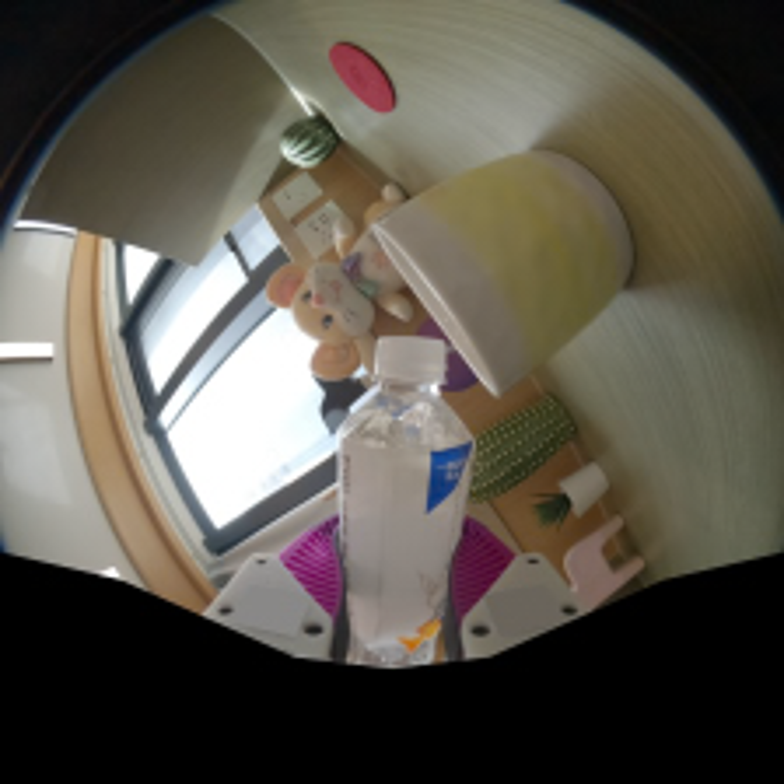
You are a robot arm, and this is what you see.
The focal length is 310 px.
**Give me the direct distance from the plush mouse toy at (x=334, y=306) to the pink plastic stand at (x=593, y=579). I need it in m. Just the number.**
0.519

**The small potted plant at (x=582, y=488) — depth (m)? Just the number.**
0.319

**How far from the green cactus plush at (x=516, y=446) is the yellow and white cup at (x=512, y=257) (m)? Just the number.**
0.309

